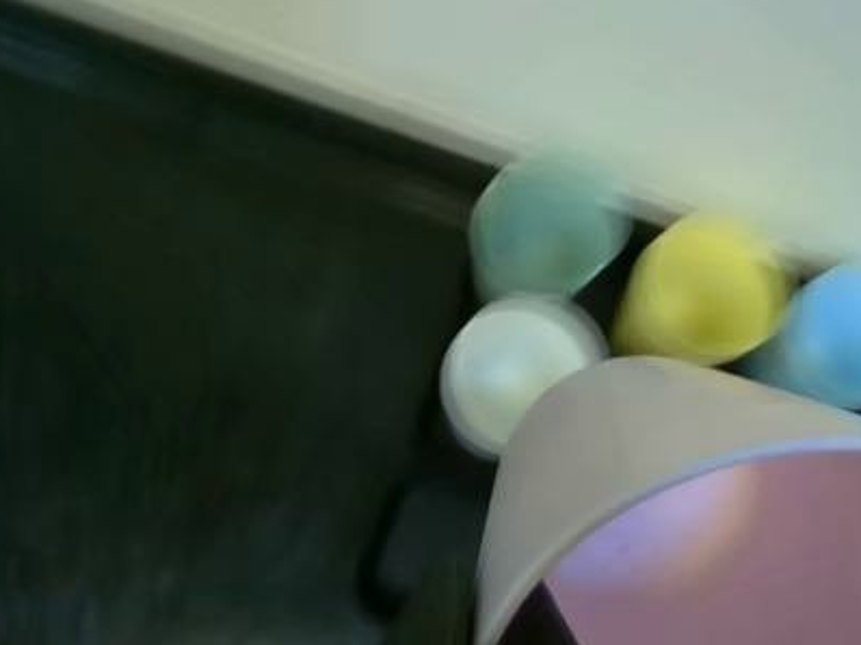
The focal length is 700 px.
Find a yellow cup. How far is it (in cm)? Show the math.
Position in the image: (704, 304)
Edge pixels: (632, 278), (786, 302)
Span in pixels = sqrt((786 - 632)^2 + (302 - 278)^2) = 156 px
Actual span ≈ 8.5 cm
Depth = focal length * actual span / span in pixels = 700 * 8.5 / 156 = 38.1 cm
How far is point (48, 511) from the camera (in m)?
0.396
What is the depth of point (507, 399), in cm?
35.3
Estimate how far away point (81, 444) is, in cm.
40.9
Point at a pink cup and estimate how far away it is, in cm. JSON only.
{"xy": [849, 602], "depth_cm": 12.5}
